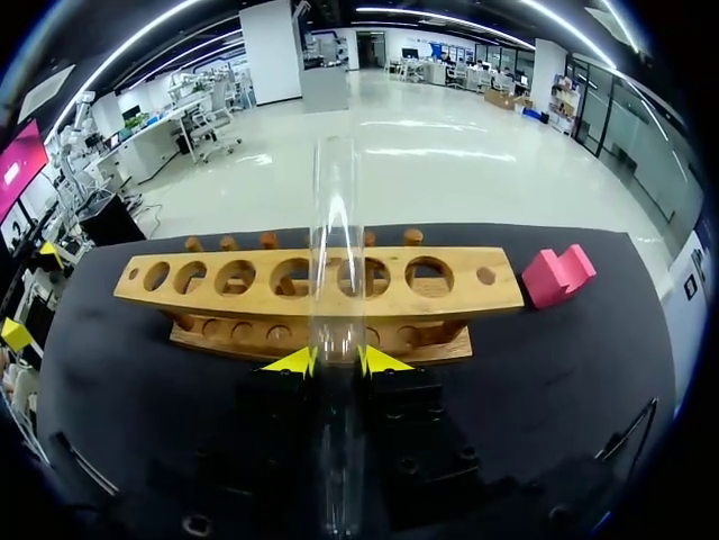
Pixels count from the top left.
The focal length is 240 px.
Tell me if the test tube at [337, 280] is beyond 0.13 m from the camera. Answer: Nope
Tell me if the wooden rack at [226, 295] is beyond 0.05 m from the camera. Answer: Yep
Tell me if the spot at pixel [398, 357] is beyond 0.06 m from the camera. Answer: Yep
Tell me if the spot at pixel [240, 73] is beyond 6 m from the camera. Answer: Nope
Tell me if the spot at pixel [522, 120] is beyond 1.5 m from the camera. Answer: Yep
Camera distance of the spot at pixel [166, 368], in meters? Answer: 0.150 m
